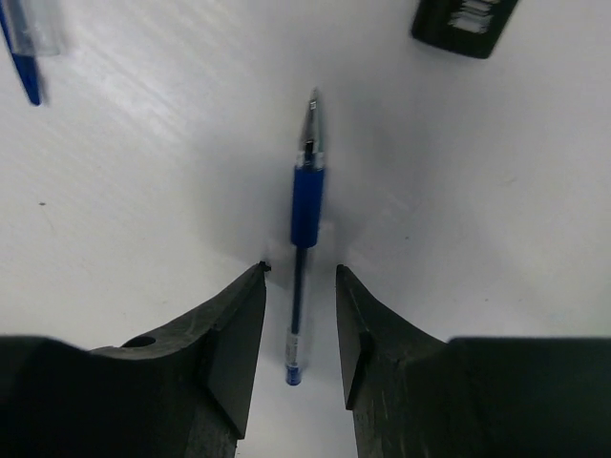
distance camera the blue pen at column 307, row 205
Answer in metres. 0.129
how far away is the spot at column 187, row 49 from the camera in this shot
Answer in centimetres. 10.6
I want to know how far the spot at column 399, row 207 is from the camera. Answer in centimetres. 13.6
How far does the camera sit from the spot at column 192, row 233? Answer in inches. 5.5
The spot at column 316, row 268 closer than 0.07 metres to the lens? No
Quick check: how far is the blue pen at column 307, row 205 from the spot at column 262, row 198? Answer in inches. 0.7
